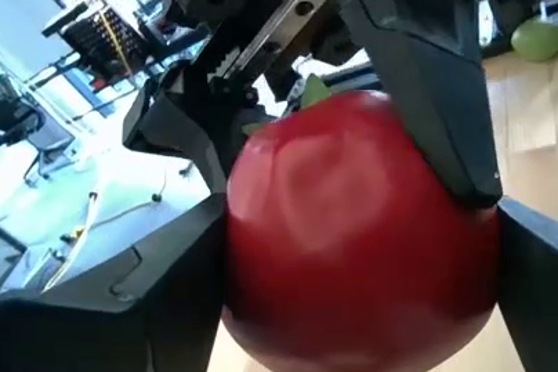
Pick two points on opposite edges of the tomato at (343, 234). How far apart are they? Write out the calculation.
Physical span ≈ 5.6 cm
Endpoints: (228, 234), (497, 234)
Apparent span = 497 - 228 = 269 px
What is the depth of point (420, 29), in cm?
9.8
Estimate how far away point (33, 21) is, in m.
4.027
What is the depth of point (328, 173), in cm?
8.7
